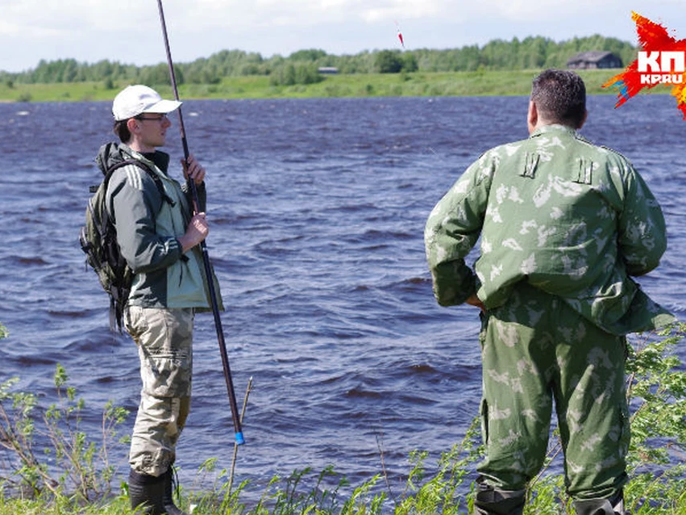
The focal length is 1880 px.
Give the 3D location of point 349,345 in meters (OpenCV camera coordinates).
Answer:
(0.08, 1.06, 22.88)

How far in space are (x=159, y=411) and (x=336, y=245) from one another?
26.8 meters

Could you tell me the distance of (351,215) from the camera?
42525 millimetres

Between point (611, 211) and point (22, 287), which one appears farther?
point (22, 287)

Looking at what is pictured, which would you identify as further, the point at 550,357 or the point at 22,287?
the point at 22,287

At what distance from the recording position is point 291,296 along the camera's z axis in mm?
27960

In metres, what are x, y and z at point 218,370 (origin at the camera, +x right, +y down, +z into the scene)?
(-1.35, 1.23, 20.51)

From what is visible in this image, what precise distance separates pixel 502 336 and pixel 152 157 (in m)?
2.39

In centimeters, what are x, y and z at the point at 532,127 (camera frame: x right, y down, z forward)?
(81, -56, 806)

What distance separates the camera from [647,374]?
13.1 metres

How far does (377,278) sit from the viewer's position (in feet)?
99.0

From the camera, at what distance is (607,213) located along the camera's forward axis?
7.70 metres

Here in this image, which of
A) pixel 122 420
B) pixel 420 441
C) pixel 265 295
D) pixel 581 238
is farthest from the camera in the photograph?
pixel 265 295

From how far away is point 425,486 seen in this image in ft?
36.0

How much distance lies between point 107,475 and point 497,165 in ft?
16.7

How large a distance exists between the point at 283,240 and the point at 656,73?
75.4ft

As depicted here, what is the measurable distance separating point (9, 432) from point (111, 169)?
347cm

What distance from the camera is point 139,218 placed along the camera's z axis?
8959 millimetres

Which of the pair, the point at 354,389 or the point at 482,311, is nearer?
the point at 482,311

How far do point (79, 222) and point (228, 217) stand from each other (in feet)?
10.9

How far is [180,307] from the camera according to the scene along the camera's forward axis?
923 centimetres

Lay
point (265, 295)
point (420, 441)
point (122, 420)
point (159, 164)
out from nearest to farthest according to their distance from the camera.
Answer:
point (159, 164)
point (122, 420)
point (420, 441)
point (265, 295)

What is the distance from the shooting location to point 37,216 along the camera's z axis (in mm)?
43523
